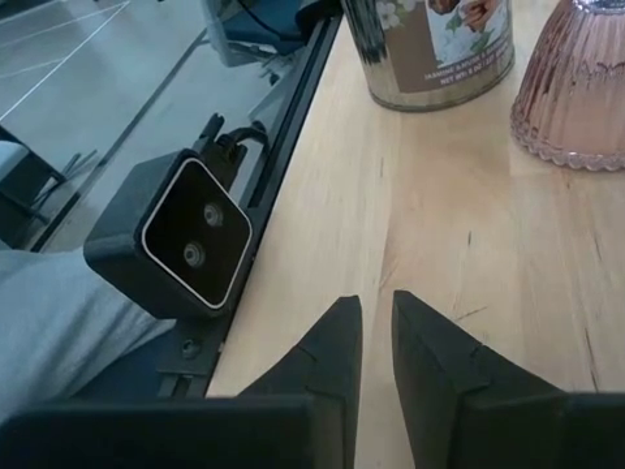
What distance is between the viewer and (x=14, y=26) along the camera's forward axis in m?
4.663

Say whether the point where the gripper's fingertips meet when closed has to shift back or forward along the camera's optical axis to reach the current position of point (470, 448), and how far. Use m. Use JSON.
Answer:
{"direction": "back", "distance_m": 0.051}

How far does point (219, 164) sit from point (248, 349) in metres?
0.079

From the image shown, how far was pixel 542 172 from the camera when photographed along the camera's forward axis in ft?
0.513

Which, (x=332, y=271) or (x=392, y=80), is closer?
(x=332, y=271)

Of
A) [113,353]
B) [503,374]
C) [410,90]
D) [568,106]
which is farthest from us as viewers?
[113,353]

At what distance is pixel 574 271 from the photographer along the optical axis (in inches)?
5.02

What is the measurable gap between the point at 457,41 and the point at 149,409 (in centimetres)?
19.1

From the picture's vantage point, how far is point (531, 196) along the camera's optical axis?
0.497 feet

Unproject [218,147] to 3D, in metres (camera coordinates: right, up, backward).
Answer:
(-0.041, 0.037, -0.186)

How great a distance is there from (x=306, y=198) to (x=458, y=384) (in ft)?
0.473

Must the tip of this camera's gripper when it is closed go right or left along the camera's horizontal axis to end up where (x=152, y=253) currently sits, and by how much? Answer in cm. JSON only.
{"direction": "left", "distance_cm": 6.6}

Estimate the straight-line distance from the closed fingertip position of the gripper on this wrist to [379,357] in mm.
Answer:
34

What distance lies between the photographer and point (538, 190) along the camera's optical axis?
0.497ft

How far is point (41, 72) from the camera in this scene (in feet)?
11.010

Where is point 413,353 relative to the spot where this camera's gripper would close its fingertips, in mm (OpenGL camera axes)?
(3, -5, 25)

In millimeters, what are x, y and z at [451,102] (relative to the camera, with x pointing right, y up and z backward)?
(67, 64, -199)

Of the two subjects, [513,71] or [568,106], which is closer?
[568,106]

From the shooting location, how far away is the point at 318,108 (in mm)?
245

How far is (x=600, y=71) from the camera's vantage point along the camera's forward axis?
130 mm

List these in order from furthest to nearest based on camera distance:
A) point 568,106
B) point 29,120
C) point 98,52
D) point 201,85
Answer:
point 98,52 → point 29,120 → point 201,85 → point 568,106

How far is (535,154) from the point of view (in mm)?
161

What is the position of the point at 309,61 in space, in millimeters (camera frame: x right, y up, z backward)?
(-2, 118, -289)

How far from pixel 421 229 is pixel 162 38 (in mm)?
3417

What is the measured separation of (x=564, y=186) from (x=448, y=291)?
0.059 metres

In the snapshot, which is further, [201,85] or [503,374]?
[201,85]

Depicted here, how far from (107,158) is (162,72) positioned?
0.802 m
